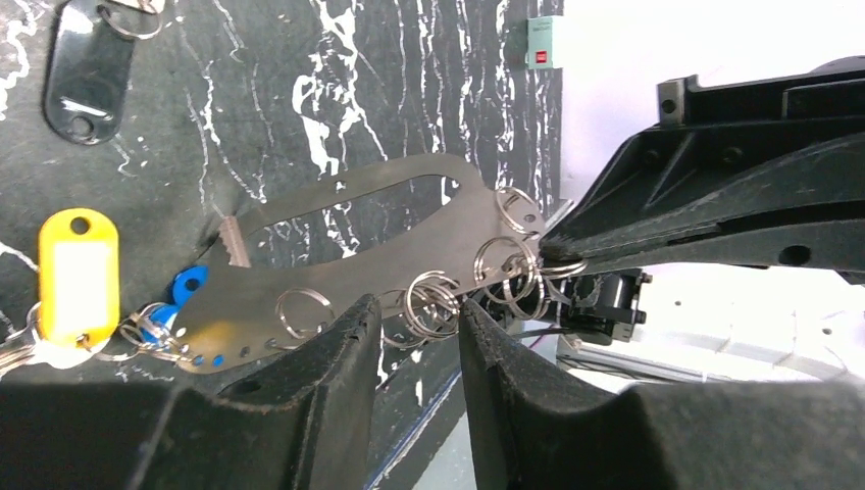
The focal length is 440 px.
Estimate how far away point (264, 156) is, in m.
0.215
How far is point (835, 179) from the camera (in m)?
0.134
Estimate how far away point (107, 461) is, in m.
0.029
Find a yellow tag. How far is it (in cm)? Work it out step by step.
Position in the image: (80, 257)
Edge pixels: (78, 208), (78, 345)
Apparent span = 345 - 208 = 137 px
Actual span: about 4.7 cm
Distance from the camera = focal length * actual span / apparent span = 440 * 4.7 / 137 = 15.1 cm
